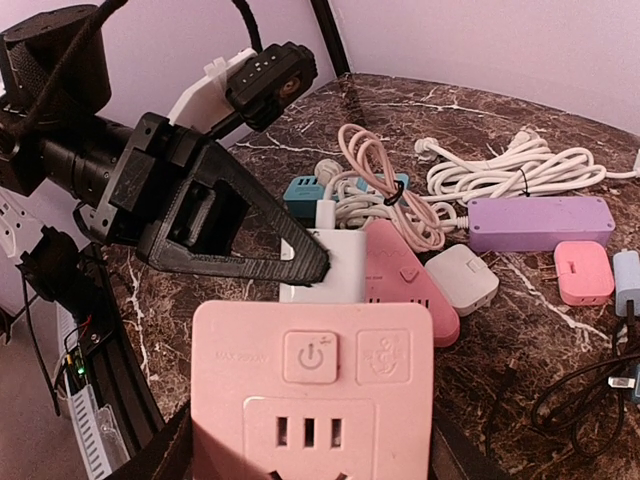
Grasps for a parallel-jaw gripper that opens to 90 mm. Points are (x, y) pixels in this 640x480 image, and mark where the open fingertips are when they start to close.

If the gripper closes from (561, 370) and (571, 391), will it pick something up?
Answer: Yes

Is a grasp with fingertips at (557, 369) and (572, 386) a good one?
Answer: Yes

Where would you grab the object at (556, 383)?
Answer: [[548, 362], [573, 403]]

